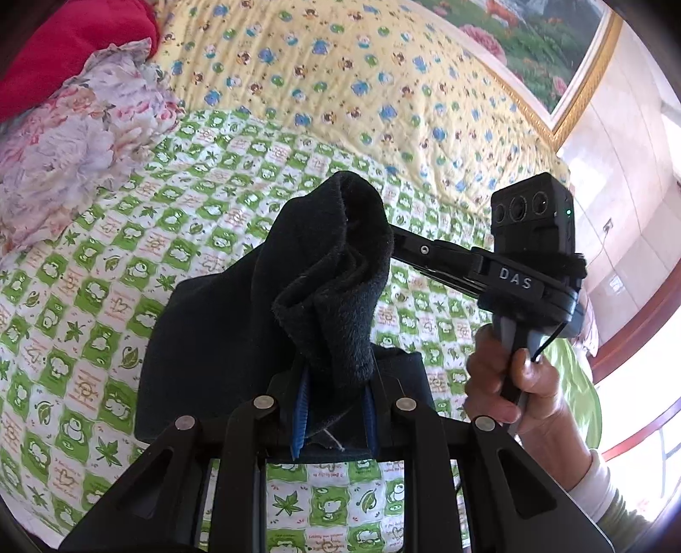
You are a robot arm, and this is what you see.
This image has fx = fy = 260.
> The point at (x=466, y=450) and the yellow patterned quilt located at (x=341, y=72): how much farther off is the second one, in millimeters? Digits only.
321
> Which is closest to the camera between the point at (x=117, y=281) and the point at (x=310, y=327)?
point at (x=310, y=327)
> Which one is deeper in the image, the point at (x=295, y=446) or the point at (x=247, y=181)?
point at (x=247, y=181)
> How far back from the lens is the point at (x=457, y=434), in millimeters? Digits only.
68
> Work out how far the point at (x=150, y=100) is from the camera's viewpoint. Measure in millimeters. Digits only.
290
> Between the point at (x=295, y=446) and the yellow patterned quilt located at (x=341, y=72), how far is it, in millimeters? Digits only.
560
